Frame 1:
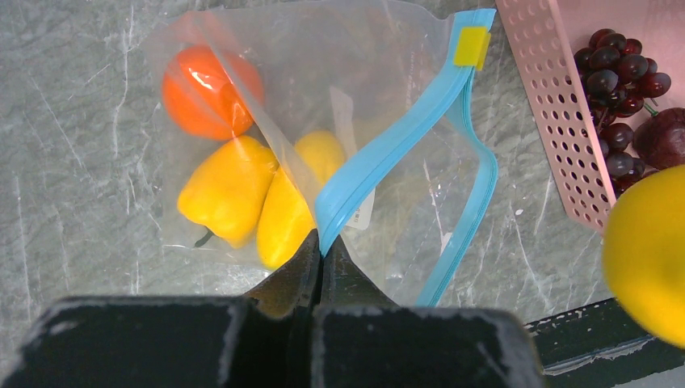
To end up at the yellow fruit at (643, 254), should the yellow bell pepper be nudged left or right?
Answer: right
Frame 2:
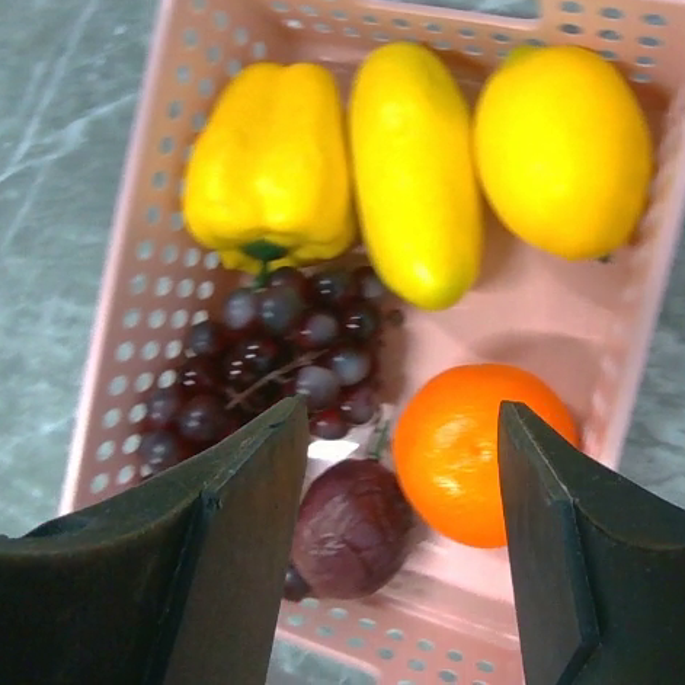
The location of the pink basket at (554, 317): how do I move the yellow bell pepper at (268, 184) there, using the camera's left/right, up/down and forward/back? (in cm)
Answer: 12.4 cm right, then 5.3 cm down, then 4.3 cm forward
